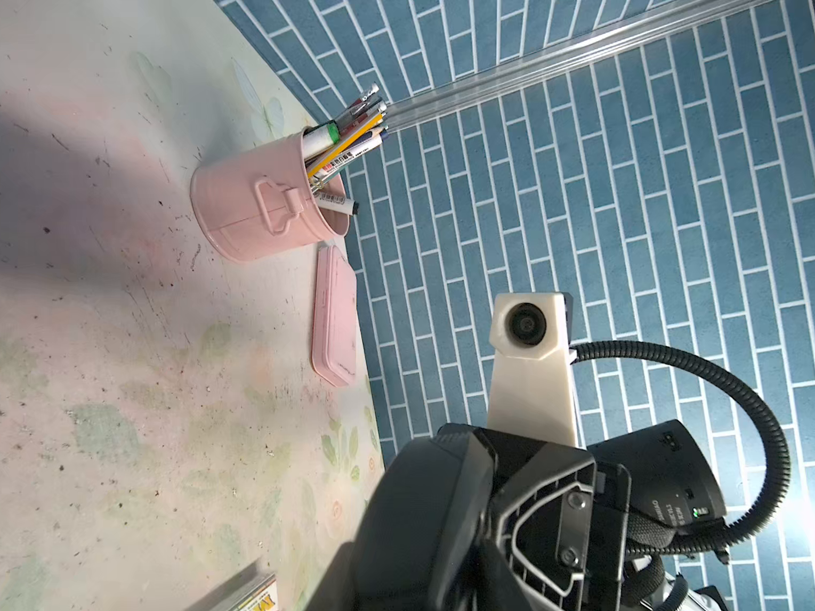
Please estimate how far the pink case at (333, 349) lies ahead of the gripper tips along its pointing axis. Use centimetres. About 36.6 cm along the axis.
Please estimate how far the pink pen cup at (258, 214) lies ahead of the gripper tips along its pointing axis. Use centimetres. About 26.6 cm along the axis.
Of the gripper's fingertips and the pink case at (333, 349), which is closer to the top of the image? The pink case at (333, 349) is closer to the top edge than the gripper's fingertips.
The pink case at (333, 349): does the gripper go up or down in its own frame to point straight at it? To aim directly at the pink case at (333, 349), the end effector must shift, in its own frame, down.
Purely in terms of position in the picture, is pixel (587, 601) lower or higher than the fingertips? In the picture, pixel (587, 601) appears lower than the fingertips.
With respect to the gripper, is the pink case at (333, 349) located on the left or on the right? Left, as far as I can tell.
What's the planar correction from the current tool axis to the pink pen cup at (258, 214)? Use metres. The gripper should go 0.138 m left and 0.039 m up.
